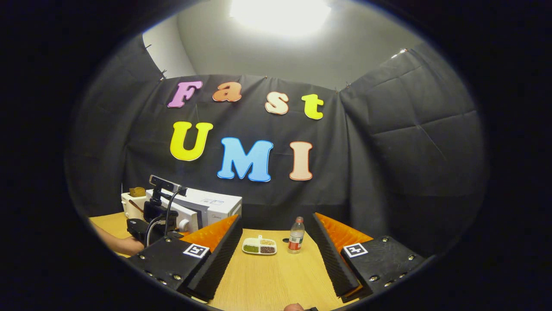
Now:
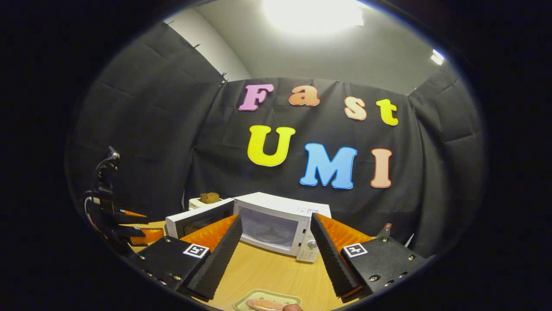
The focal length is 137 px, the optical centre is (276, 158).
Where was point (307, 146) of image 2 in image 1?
[223, 140]
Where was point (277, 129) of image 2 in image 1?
[197, 125]
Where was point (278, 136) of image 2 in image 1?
[197, 131]
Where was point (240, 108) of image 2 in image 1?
[169, 105]
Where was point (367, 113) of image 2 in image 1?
[289, 107]
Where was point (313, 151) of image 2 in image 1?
[229, 145]
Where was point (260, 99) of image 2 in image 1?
[188, 96]
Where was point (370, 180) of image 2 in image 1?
[289, 173]
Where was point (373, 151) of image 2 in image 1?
[292, 144]
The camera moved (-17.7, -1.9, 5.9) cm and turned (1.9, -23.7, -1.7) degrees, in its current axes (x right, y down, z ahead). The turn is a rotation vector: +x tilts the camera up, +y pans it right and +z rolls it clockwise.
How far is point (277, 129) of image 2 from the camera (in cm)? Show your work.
Same point in image 1: (197, 125)
Lens distortion: too large to triangulate
Depth ≈ 95.1 cm
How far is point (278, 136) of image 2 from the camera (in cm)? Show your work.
Same point in image 1: (197, 131)
Lens distortion: too large to triangulate
Depth ≈ 95.0 cm
